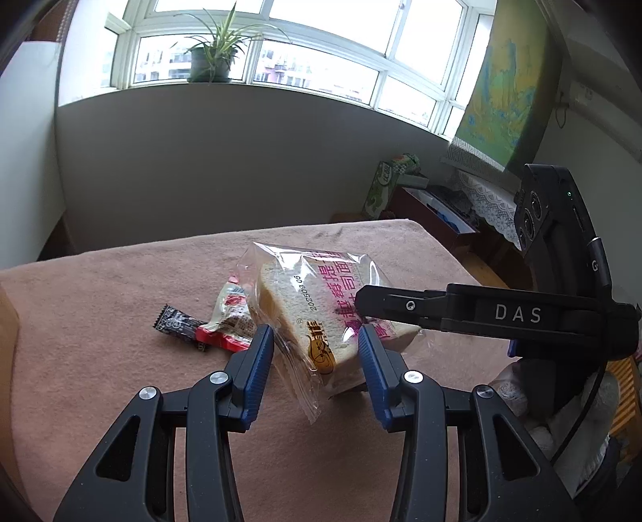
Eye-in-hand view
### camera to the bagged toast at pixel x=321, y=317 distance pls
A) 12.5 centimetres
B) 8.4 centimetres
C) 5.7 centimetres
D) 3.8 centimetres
A) 12.5 centimetres

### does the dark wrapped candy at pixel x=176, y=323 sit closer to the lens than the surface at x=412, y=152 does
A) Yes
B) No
A) Yes

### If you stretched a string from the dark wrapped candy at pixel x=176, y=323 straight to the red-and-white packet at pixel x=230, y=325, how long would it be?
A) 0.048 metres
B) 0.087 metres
A) 0.048 metres

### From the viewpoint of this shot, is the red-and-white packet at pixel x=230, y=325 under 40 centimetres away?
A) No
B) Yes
B) Yes

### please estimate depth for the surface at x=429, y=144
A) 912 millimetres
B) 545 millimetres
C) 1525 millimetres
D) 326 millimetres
A) 912 millimetres

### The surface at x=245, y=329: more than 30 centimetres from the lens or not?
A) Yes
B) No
B) No

